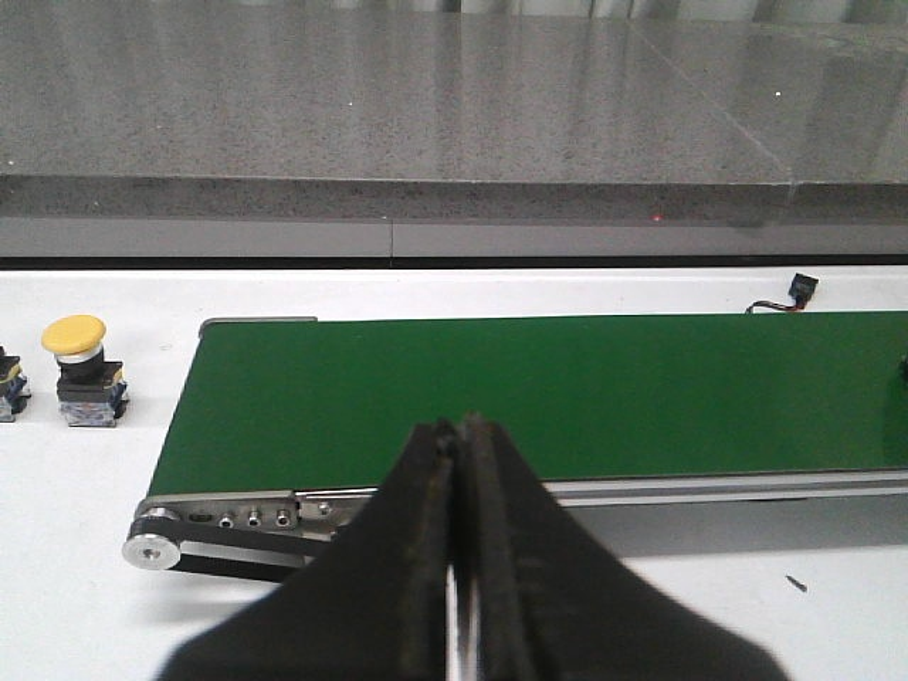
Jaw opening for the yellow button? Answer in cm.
About 3.7 cm.
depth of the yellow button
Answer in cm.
About 46.2 cm.
